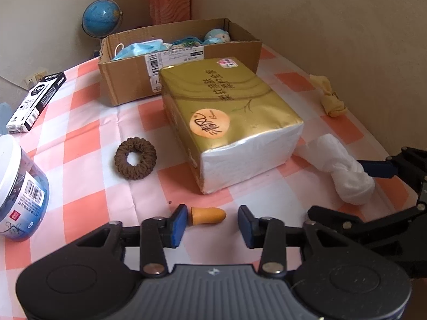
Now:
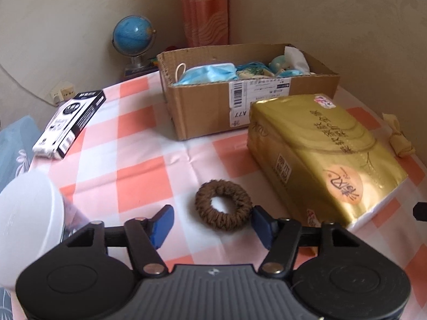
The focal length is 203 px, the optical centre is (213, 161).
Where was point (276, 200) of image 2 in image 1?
[178, 147]
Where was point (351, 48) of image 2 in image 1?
[291, 18]
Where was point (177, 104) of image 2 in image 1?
[106, 77]
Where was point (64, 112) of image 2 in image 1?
[32, 94]
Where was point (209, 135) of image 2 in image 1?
[137, 100]
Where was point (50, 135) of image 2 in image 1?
[20, 113]
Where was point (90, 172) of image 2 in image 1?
[47, 137]
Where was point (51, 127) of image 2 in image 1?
[21, 107]
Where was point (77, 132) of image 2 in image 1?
[41, 109]
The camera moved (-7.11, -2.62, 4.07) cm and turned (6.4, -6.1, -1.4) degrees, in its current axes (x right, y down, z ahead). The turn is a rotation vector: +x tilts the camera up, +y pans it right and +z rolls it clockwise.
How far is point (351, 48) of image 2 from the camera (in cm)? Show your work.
In image 1: (291, 18)
Lens distortion: too large to triangulate
Estimated depth ≈ 27.3 cm
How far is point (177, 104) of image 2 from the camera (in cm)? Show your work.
In image 1: (106, 77)
Lens distortion: too large to triangulate
Estimated depth ≈ 18.9 cm
